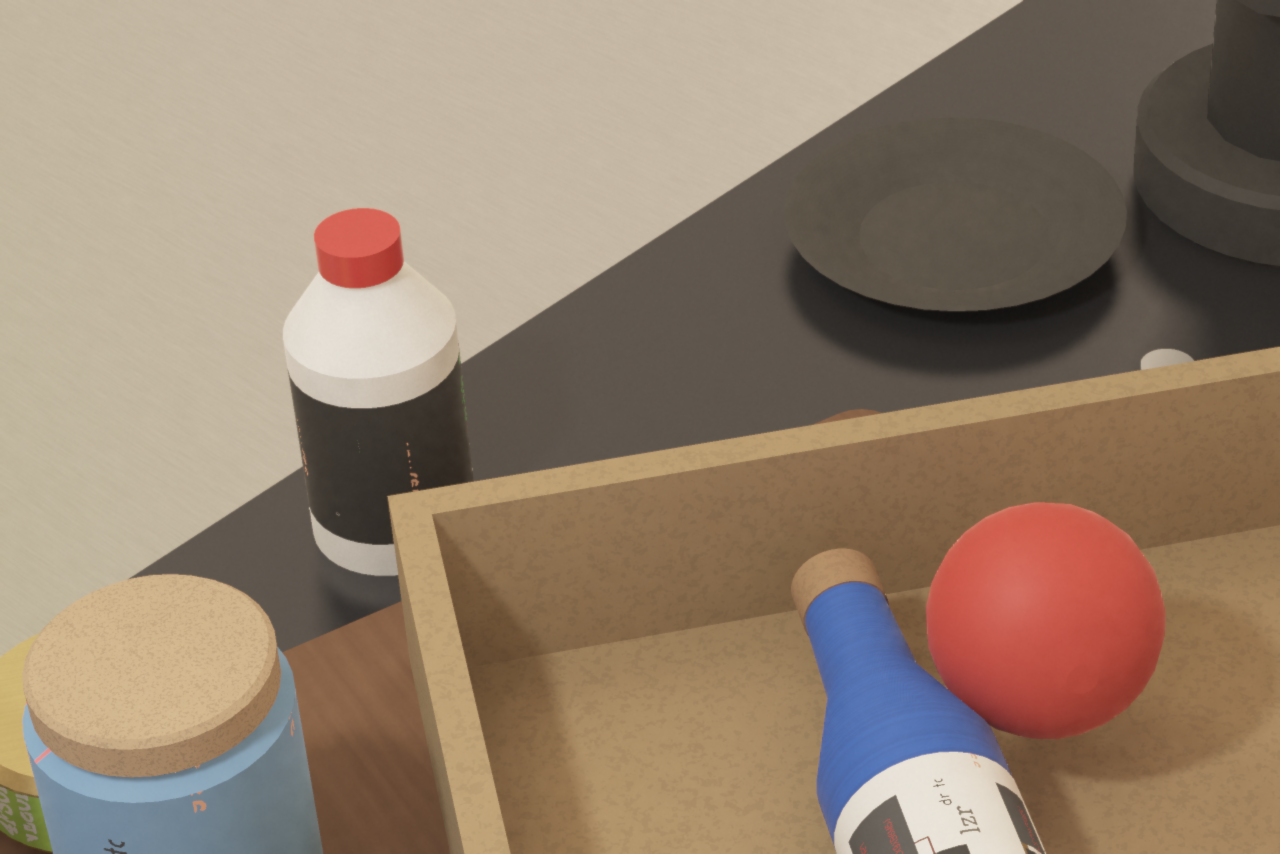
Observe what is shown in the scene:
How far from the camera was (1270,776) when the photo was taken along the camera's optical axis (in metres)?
0.95

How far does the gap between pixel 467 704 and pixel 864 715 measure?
0.407ft

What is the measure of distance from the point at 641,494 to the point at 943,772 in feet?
0.52

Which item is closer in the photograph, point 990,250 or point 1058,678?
point 1058,678

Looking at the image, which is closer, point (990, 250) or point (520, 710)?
point (520, 710)

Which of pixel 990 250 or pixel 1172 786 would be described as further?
pixel 990 250

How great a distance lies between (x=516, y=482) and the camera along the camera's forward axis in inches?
38.26

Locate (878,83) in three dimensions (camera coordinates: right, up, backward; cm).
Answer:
(23.4, 33.6, -281.9)

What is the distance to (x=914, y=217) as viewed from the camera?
47.52 inches

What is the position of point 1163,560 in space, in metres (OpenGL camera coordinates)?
(0.188, -0.048, -1.033)

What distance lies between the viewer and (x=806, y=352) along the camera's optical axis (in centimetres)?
114.5

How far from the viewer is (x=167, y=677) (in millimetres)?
825

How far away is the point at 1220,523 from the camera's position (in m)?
1.04

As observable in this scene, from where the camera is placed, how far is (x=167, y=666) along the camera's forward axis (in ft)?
2.72

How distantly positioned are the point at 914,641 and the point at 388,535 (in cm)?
19.3

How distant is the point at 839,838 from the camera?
2.913 ft

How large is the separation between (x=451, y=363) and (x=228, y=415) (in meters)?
1.47
